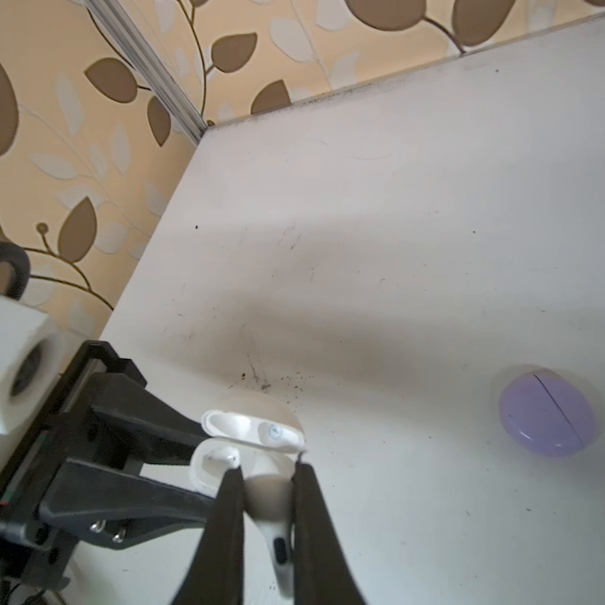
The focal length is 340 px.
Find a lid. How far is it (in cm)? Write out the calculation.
Pixel: (253, 419)
Endpoints: (214, 409), (302, 429)
Size in the image = √((302 - 214)² + (429 - 409)²) = 90 px
Real size ≈ 4.0 cm
Depth = focal length × real size / size in the image = 340 × 4.0 / 90 = 15.1 cm
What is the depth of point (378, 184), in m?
0.409
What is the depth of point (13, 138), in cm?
50.9
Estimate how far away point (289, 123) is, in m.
0.568
